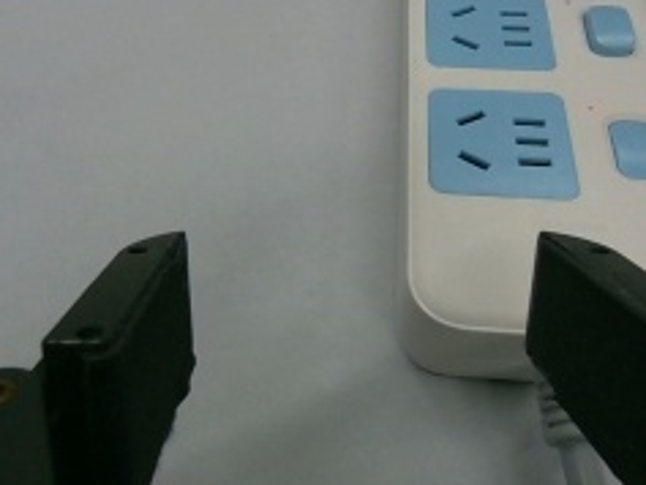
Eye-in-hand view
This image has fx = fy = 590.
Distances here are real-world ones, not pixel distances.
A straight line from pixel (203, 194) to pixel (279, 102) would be 4.3 centimetres long.
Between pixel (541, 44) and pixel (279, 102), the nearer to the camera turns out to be pixel (541, 44).
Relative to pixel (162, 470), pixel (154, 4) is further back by 9.0 centimetres.
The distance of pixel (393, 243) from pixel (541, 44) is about 6.8 centimetres.
